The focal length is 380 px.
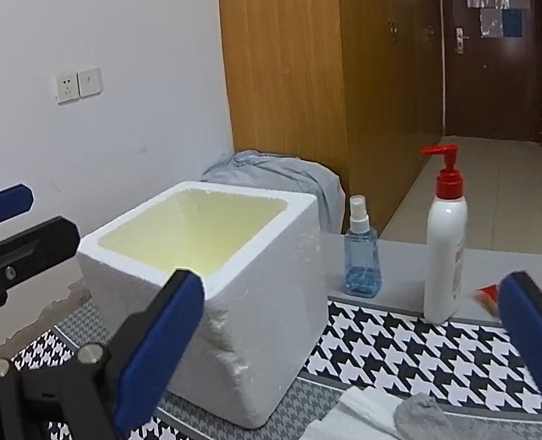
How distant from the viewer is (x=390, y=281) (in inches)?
17.90

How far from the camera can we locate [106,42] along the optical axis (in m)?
1.07

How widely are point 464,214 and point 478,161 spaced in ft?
9.08

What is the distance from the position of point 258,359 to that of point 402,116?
2.03 metres

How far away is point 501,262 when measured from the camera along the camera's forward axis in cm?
43.3

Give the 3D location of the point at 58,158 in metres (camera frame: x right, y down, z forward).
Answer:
(-0.671, -0.159, 1.027)

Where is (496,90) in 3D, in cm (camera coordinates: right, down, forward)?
(206.8, -118.6, 289.4)

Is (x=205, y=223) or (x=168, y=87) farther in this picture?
(x=168, y=87)

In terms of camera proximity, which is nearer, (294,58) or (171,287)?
(171,287)

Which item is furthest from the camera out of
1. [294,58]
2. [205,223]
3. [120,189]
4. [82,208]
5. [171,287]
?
[294,58]

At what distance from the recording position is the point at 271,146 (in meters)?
1.61

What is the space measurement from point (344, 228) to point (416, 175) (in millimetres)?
1322

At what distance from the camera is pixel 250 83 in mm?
1532

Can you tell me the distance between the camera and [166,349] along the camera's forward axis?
0.09m

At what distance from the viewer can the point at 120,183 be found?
1246 mm

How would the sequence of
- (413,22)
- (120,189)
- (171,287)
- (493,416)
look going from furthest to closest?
(413,22)
(120,189)
(493,416)
(171,287)

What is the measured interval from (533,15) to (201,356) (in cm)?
367.1

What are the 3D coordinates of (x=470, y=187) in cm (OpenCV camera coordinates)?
(131.9, -19.3, 225.7)

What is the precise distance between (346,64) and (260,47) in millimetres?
373

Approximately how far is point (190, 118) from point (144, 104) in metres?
0.24

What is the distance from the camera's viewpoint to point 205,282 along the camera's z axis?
0.24 m

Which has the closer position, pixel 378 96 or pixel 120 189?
pixel 120 189

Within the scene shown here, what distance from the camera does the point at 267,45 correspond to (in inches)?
55.38
